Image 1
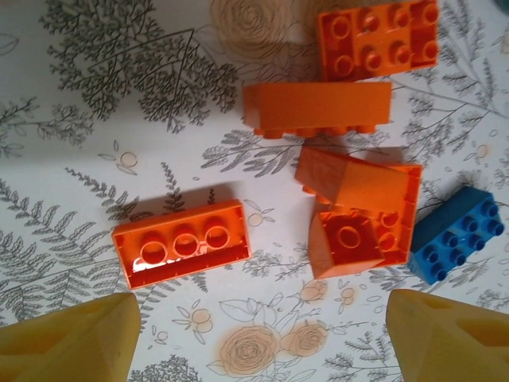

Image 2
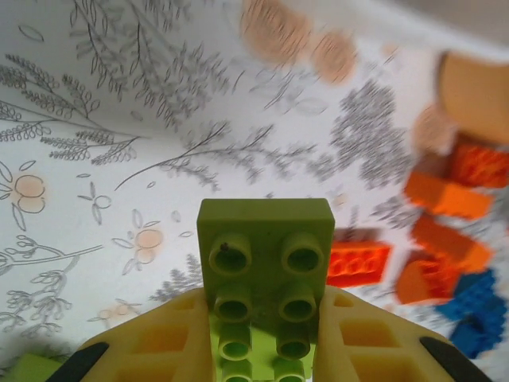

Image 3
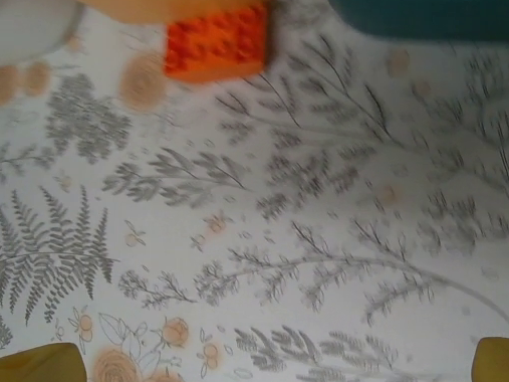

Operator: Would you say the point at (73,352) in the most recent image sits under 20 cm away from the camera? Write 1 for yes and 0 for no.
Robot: 1
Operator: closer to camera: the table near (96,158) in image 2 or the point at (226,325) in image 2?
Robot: The point at (226,325) in image 2.
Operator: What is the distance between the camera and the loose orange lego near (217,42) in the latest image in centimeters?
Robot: About 22 cm.
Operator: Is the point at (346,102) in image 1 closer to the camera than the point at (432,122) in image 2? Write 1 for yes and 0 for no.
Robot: 1
